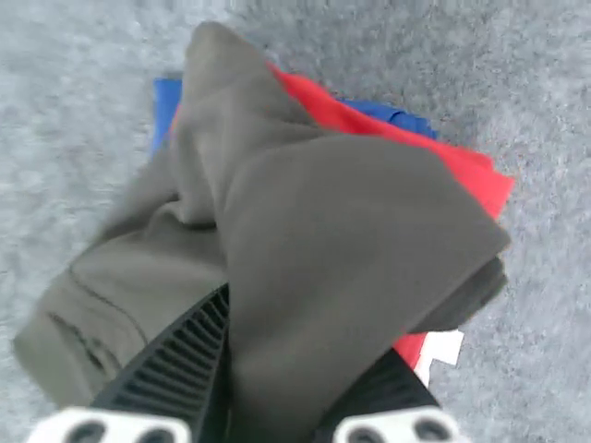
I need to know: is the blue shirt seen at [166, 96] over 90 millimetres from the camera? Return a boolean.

True

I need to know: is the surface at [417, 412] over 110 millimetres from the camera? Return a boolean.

False

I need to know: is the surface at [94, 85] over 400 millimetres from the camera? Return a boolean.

False

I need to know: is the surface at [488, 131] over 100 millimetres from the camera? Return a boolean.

True

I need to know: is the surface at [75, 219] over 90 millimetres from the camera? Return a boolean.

True

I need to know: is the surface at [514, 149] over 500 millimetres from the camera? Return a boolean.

False

